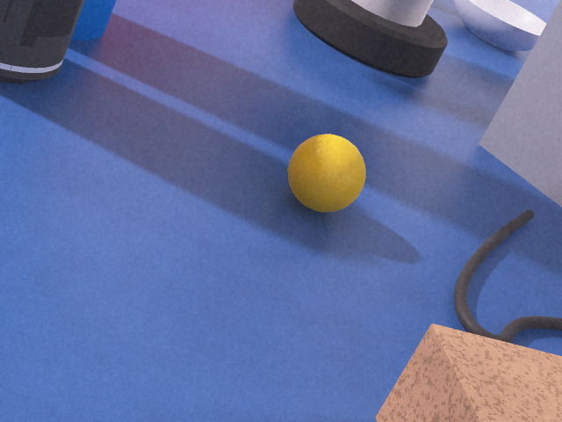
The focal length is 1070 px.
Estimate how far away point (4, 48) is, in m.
0.551
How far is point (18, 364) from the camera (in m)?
0.383
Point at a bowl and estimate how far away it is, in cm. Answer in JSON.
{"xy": [498, 27], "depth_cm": 108.1}
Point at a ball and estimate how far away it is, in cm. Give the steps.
Location: (327, 173)
Endpoints: (327, 134), (327, 211)
Apparent size = 211 − 134 = 77 px
True size ≈ 4.1 cm
Depth = focal length × true size ÷ apparent size = 1070 × 4.1 ÷ 77 = 57.0 cm
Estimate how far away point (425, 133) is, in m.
0.786
